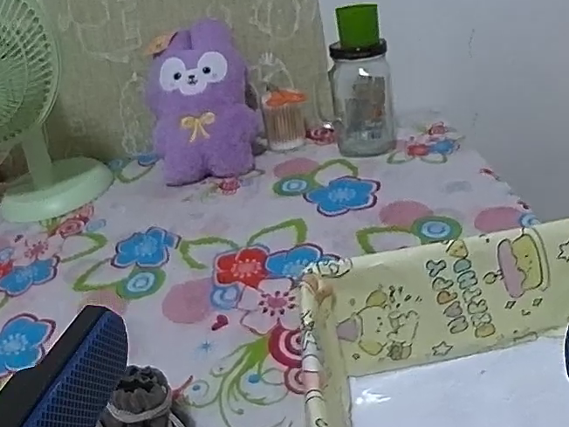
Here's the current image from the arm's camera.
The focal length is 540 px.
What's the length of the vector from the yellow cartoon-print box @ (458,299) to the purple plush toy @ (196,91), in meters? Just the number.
0.467
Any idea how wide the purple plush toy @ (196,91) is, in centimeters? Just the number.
12.7
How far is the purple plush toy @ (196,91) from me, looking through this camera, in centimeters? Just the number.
66.1
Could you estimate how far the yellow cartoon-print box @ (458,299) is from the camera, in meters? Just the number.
0.309
